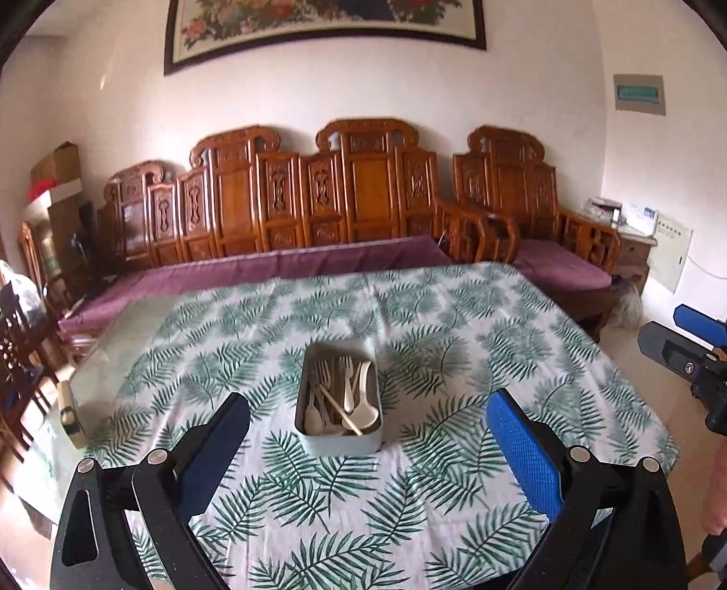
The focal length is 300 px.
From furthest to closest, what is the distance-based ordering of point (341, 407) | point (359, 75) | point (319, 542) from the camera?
point (359, 75), point (341, 407), point (319, 542)

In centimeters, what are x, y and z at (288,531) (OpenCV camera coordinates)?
(-9.4, 28.9, 26.9)

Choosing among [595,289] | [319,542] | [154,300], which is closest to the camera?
[319,542]

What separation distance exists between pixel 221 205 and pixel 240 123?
1.501 ft

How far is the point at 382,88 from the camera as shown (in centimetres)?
126.3

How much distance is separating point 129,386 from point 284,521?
1.536 feet

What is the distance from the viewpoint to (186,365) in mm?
546

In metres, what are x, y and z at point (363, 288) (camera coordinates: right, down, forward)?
(-0.001, -0.019, 0.817)

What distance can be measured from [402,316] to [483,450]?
14.75 inches

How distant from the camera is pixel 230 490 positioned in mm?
314

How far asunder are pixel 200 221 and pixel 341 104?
3.152ft

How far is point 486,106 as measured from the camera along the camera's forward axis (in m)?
1.315

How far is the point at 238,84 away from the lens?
1170 millimetres

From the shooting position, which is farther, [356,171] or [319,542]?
[356,171]

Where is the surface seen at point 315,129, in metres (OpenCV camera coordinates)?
(-0.246, -0.854, 1.335)

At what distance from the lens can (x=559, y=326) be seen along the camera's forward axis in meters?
0.613

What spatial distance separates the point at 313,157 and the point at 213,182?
546 mm

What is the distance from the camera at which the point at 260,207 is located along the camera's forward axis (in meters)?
1.404

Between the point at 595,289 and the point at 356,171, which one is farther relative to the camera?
the point at 356,171

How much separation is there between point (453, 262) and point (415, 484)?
1.053 m

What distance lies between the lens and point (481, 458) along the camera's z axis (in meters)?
0.352

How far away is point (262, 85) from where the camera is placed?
3.907ft

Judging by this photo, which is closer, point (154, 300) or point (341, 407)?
point (341, 407)
